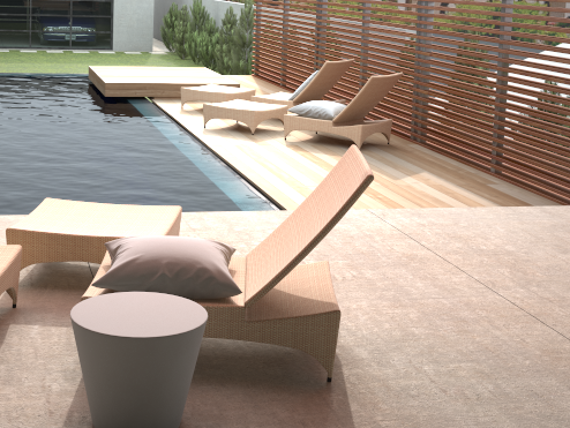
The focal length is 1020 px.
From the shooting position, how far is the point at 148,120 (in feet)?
41.6

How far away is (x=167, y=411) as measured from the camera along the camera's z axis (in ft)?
11.5

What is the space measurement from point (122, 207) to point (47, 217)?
45cm

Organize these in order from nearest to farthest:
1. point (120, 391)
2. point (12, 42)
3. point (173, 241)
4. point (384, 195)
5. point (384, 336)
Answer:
point (120, 391)
point (173, 241)
point (384, 336)
point (384, 195)
point (12, 42)

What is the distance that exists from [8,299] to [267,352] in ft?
4.34

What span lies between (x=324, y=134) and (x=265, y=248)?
7712 mm

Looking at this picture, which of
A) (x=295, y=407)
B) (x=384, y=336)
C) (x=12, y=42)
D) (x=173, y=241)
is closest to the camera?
(x=295, y=407)

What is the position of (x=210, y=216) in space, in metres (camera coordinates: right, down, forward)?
(-0.48, 0.01, 6.64)

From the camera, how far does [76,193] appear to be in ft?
27.8

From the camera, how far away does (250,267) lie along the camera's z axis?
4.50 m

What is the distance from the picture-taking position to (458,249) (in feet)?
20.2

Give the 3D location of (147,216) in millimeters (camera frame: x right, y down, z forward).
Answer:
(-730, 13, 5400)

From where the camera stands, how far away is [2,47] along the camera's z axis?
99.9 ft

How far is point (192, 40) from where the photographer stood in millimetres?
27255

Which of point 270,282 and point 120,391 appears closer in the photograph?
point 120,391

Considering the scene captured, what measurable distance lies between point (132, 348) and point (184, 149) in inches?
297

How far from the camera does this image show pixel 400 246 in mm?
6167

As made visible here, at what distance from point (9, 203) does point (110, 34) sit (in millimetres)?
24200

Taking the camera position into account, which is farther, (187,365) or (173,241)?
(173,241)

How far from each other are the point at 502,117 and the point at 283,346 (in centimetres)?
613

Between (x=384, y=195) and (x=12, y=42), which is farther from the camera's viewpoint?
(x=12, y=42)

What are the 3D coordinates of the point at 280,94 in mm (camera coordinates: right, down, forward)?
(-51, -1598, 13570)

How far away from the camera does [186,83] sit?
580 inches
